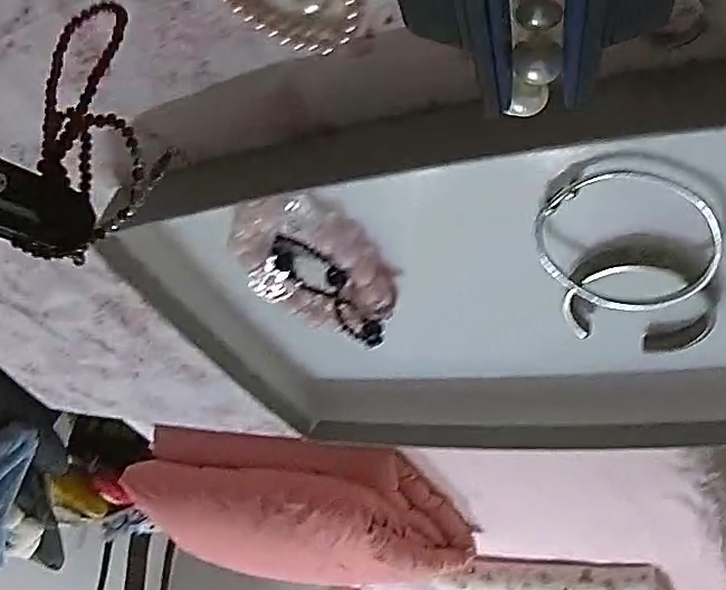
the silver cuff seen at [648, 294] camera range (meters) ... 0.28
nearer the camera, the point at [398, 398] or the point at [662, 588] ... point at [398, 398]
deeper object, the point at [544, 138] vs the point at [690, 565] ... point at [690, 565]
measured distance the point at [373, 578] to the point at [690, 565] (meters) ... 0.81
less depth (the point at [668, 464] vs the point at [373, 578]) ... point at [668, 464]
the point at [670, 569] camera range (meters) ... 1.58
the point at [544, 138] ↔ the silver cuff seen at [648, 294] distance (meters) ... 0.12
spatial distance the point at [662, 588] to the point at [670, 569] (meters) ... 0.18
